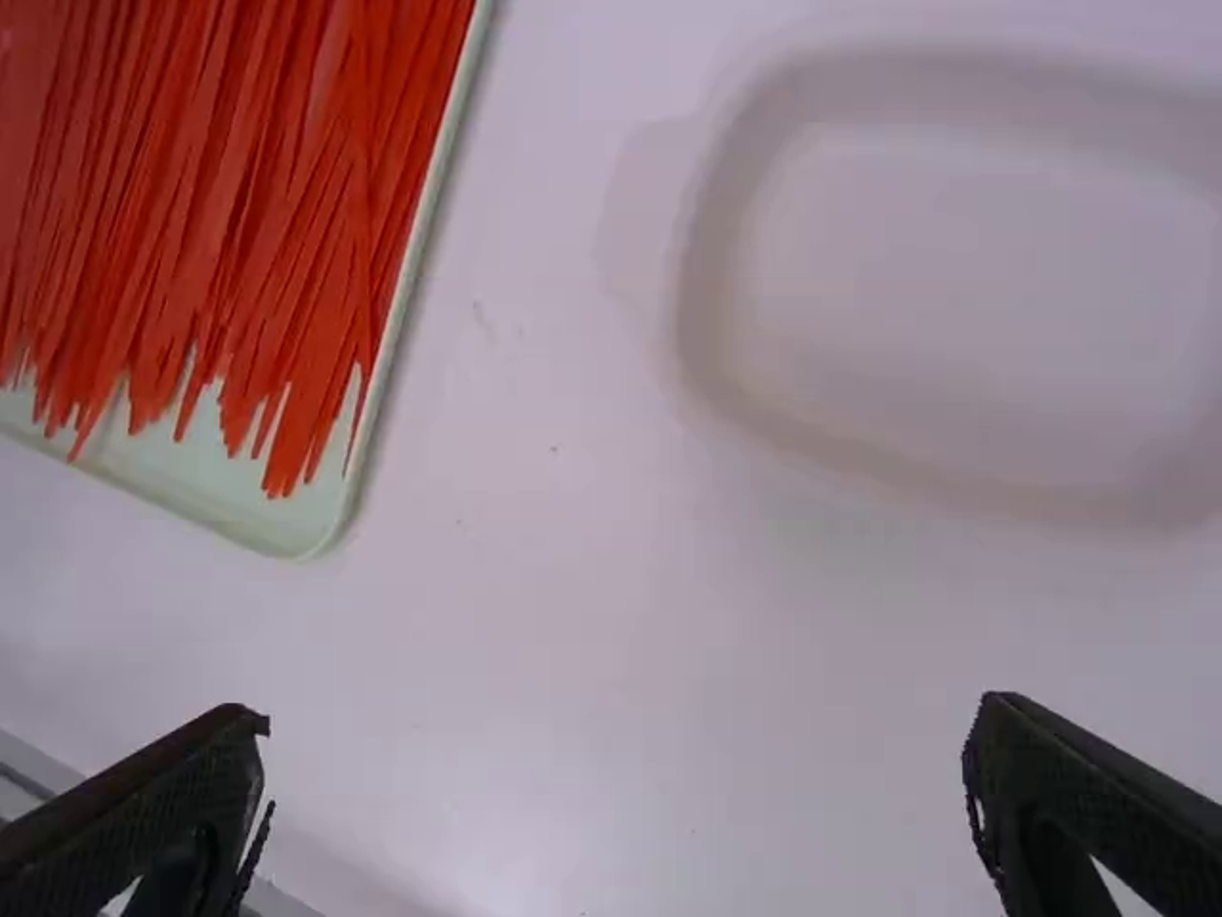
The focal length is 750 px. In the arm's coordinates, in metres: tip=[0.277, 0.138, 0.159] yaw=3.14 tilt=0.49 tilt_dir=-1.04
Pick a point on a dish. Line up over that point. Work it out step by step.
Dish: pixel (955, 306)
Where the gripper would land: (758, 542)
Offset right in the picture ≈ 0.069 m
Offset up in the picture ≈ 0.083 m
Picture right, in the arm's axes = (cos(yaw), sin(yaw)) = (cos(3.14), sin(3.14)) = (-1.000, 0.002)
Picture up, in the arm's axes = (-sin(yaw), cos(yaw)) = (-0.002, -1.000)
Move = offset right × picture right + offset up × picture up = 0.069 × (-1.000, 0.002) + 0.083 × (-0.002, -1.000) = (-0.069, -0.083) m
Target = tip + move = (0.277, 0.138) + (-0.069, -0.083) = (0.208, 0.055) m
Distance to move = √((-0.069)² + (-0.083)²) = 0.108 m
Lined up to begin with (within 0.02 m)? 0.108 ≥ 0.02, so no
